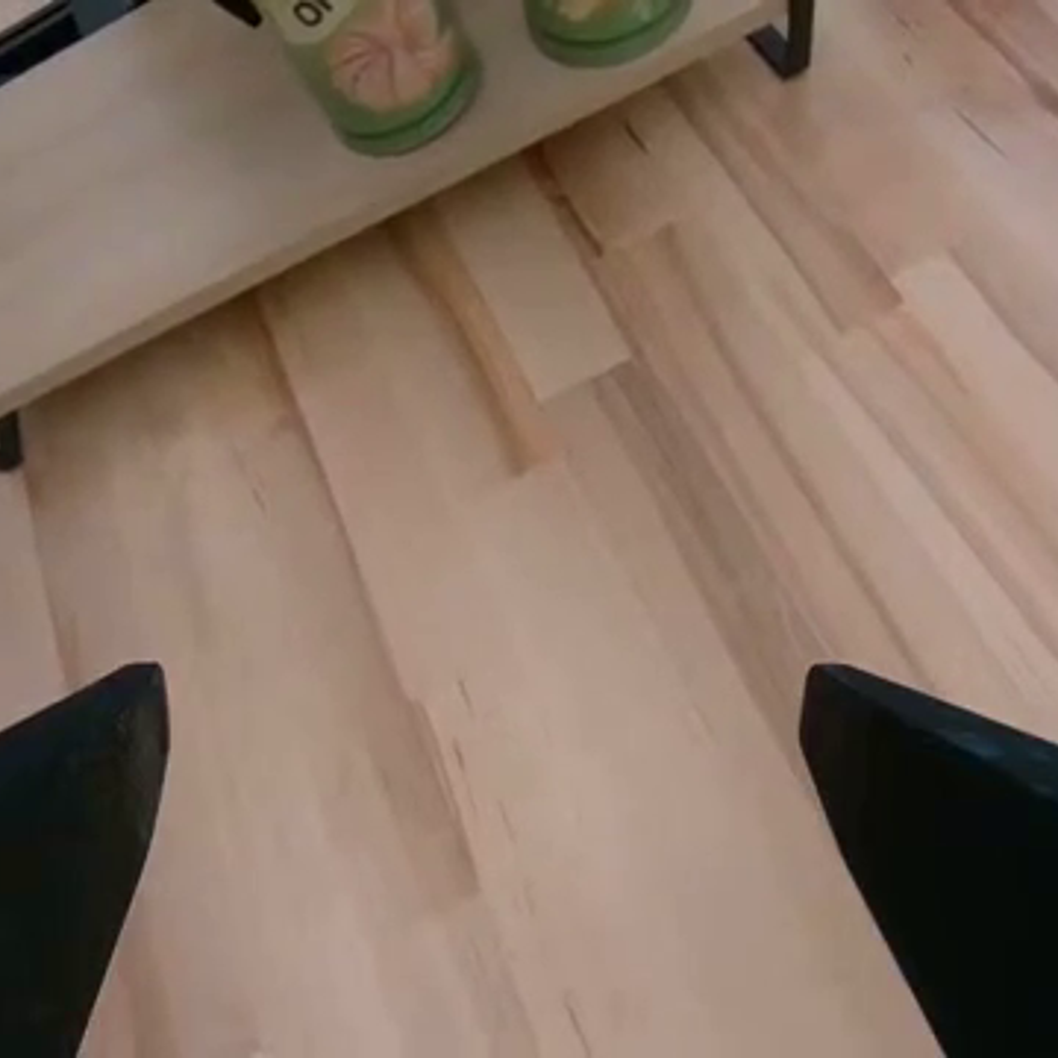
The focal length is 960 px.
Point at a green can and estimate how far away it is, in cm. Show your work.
Position in the image: (380, 54)
Edge pixels: (304, 77), (477, 77)
Size in the image = 477 - 304 = 173 px
Actual size ~ 7.2 cm
Distance from the camera = focal length * actual size / size in the image = 960 * 7.2 / 173 = 40.0 cm
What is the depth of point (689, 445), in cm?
36.2
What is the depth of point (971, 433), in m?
0.332
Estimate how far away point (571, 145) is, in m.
0.430
